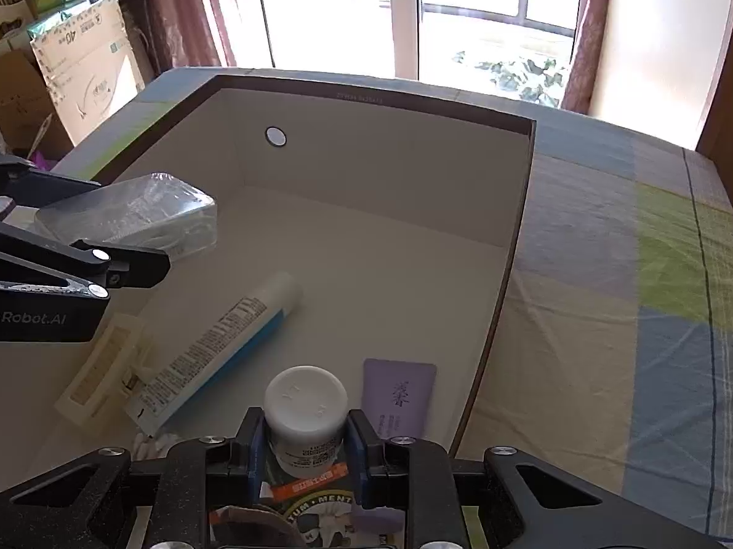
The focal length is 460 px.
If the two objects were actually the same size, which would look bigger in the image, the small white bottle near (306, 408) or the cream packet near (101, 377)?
the small white bottle
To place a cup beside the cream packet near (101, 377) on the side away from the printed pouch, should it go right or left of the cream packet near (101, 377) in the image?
left
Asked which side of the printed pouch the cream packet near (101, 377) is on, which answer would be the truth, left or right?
left
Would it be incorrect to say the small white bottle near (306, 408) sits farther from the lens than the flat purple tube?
yes
